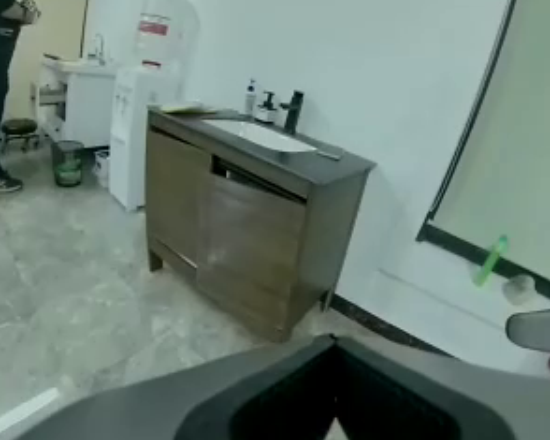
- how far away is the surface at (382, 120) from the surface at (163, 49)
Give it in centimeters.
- About 134.5 cm apart.
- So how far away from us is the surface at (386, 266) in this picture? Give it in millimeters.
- Close to 1160 mm.
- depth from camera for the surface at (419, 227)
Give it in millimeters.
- Maybe 1024 mm.
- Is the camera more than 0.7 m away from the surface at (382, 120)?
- yep
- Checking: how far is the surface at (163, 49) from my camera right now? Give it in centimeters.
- Roughly 149.2 cm from the viewpoint.
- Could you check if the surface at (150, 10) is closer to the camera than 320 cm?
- yep
